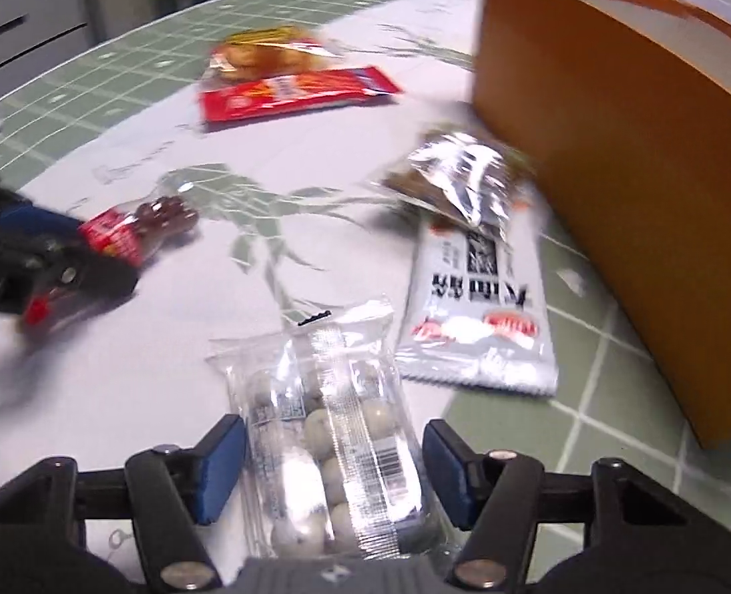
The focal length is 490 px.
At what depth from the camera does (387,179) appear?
0.781 feet

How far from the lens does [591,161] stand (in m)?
0.227

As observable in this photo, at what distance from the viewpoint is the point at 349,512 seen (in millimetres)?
122

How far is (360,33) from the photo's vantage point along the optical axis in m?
0.473

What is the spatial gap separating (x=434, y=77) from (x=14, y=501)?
41.1 centimetres

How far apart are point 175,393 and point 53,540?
128 mm

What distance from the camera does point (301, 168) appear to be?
11.17 inches

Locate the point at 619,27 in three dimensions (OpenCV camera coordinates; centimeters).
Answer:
(11.5, -12.1, 18.0)

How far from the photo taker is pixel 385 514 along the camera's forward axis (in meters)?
0.122

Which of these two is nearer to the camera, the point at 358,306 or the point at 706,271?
the point at 706,271

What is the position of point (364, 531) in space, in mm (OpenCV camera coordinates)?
(0, 60, 119)

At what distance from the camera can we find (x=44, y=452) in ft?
0.510

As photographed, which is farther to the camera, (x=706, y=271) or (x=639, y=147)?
(x=639, y=147)

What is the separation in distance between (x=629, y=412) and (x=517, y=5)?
233mm

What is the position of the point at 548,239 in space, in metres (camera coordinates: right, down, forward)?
(0.096, -0.031, 0.251)

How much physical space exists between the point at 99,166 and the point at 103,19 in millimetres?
1904

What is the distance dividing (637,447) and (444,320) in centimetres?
9.4

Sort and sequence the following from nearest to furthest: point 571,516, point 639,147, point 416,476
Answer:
point 571,516 < point 416,476 < point 639,147

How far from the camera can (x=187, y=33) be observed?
18.99 inches

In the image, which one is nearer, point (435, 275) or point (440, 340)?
point (440, 340)

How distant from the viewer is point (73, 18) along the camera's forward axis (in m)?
1.530

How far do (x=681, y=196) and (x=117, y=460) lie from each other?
0.238m

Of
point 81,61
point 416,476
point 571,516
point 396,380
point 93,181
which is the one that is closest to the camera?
point 571,516
